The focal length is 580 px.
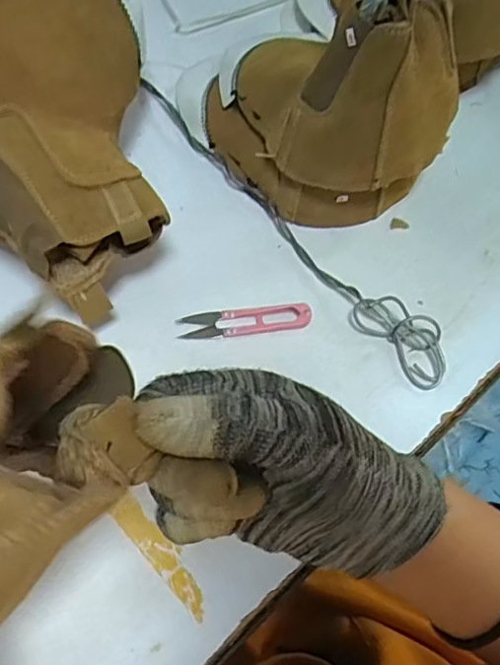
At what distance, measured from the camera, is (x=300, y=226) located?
1.634 feet

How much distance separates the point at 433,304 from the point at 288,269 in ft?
0.395

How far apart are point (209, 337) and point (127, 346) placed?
0.062 meters

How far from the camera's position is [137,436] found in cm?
20.8

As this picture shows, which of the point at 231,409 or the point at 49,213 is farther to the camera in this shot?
the point at 49,213

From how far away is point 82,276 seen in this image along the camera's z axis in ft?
1.354

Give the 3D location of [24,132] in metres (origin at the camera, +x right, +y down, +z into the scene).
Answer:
(-0.148, -0.130, 0.392)

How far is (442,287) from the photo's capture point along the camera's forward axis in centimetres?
47.7

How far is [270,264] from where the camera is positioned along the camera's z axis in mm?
487

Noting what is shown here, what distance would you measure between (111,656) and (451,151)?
1.664 ft

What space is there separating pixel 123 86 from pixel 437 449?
3.377 ft

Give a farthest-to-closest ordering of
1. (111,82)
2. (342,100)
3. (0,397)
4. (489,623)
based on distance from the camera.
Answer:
(111,82), (342,100), (489,623), (0,397)

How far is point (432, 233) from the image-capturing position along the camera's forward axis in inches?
19.94

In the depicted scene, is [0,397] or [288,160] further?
[288,160]

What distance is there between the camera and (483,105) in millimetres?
588

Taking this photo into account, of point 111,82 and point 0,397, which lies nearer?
point 0,397

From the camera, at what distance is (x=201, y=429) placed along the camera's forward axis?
20.5 centimetres

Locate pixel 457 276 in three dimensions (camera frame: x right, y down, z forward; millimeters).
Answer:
(173, -46, 487)

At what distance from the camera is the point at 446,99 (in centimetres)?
44.8

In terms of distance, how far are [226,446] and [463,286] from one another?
343 mm

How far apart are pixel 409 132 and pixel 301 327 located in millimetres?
163

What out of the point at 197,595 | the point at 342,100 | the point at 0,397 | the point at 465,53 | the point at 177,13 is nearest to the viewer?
the point at 0,397

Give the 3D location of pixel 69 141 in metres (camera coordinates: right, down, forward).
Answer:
(-0.124, -0.131, 0.412)
